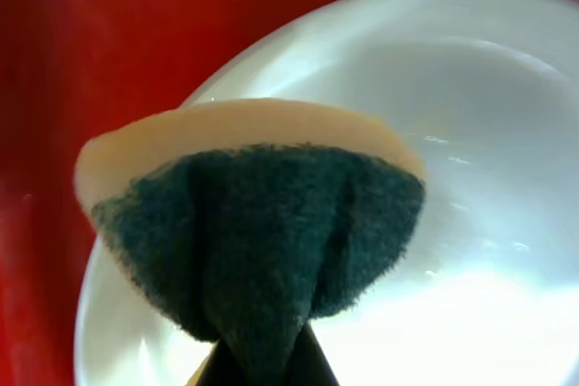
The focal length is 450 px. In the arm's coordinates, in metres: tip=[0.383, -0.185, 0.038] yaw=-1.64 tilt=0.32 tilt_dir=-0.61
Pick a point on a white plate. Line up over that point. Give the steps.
White plate: at (503, 333)
Where the gripper would land: (246, 265)
Gap right in the picture ~ 0.088 m
Gap up in the picture ~ -0.030 m
Picture right, in the arm's axes = (cos(yaw), sin(yaw)) = (cos(-1.64), sin(-1.64)) = (-0.069, -0.998)
Picture up, in the arm's axes = (-sin(yaw), cos(yaw)) = (0.998, -0.069)
Move = gap right * picture right + gap up * picture up = 0.088 * (-0.069, -0.998) + (-0.030) * (0.998, -0.069) = (-0.036, -0.086) m
New position = tip + move = (0.383, -0.185) + (-0.036, -0.086) = (0.347, -0.271) m
Length of the move = sqrt((-0.036)**2 + (-0.086)**2) = 0.093 m
Lined up before moving (within 0.02 m)? 0.093 >= 0.02, so no
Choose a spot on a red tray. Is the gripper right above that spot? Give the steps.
Red tray: at (46, 29)
Where the gripper would land: (246, 265)
Gap right in the picture ~ -0.052 m
Gap up in the picture ~ 0.066 m
Picture right, in the arm's axes = (cos(yaw), sin(yaw)) = (cos(-1.64), sin(-1.64)) = (-0.069, -0.998)
Picture up, in the arm's axes = (-sin(yaw), cos(yaw)) = (0.998, -0.069)
Move = gap right * picture right + gap up * picture up = -0.052 * (-0.069, -0.998) + 0.066 * (0.998, -0.069) = (0.069, 0.047) m
New position = tip + move = (0.383, -0.185) + (0.069, 0.047) = (0.452, -0.138) m
Length of the move = sqrt(0.069**2 + 0.047**2) = 0.083 m
Lined up (within 0.02 m)? 0.083 >= 0.02, so no
